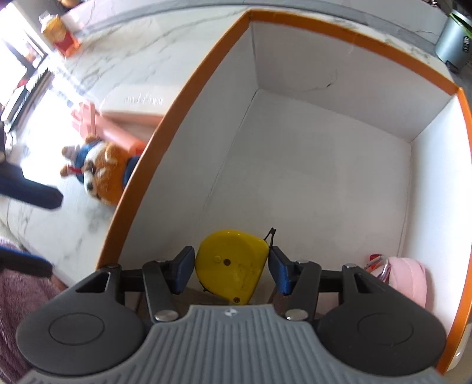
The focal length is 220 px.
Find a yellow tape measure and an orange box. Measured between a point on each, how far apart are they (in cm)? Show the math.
Yellow tape measure: at (231, 265), depth ≈ 12.4 cm
Orange box: at (183, 97), depth ≈ 12.9 cm
Gap across the image ≈ 10.9 cm
Depth gap = 12.9 - 12.4 = 0.5 cm
Total distance = √(gap across the image² + depth gap²) = √(10.9² + 0.5²) = 10.9 cm
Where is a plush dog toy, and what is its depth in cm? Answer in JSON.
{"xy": [98, 171], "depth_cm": 19.4}
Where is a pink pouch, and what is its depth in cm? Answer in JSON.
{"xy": [408, 279], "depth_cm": 10.9}
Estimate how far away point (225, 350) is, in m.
0.042
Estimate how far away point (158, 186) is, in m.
0.141
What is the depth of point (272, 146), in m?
0.236
